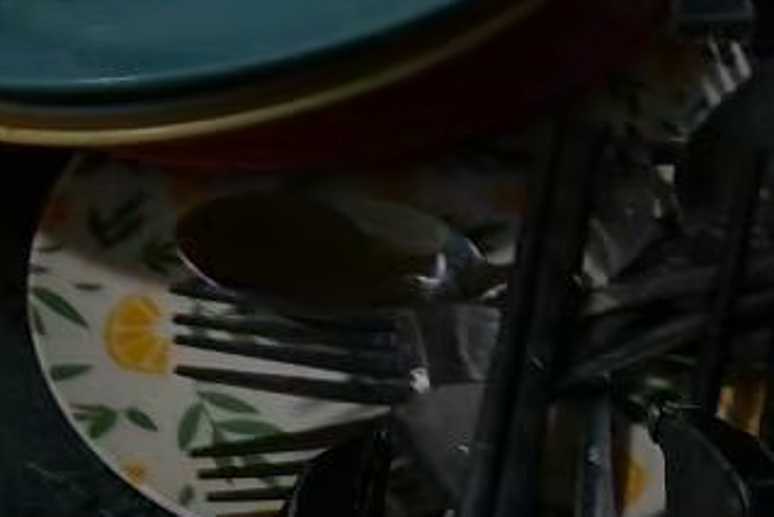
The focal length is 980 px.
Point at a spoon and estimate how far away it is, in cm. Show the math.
Pixel: (263, 243)
Endpoints: (177, 241), (487, 260)
Size in pixels = √((487 − 177)² + (260 − 241)²) = 311 px
Physical size ≈ 6.8 cm
Depth = focal length × physical size / size in pixels = 980 × 6.8 / 311 = 21.4 cm
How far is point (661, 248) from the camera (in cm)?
19.9
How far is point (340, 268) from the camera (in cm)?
21.3
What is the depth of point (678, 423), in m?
0.108
